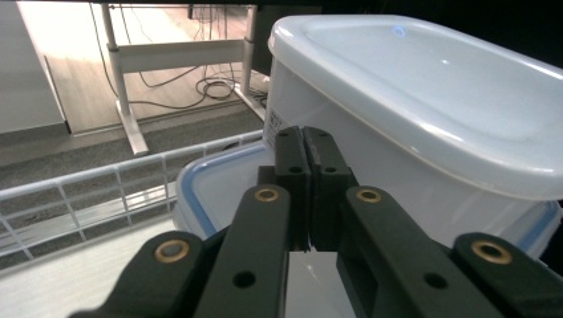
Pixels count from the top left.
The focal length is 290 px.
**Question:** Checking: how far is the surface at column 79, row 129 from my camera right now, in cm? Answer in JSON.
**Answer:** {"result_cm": 143.7}

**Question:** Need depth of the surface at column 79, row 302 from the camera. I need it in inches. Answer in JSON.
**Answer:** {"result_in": 12.8}

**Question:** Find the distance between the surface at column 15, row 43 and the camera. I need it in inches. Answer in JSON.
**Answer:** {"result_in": 42.5}

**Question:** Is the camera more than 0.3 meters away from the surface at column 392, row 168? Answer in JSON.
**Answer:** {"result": false}

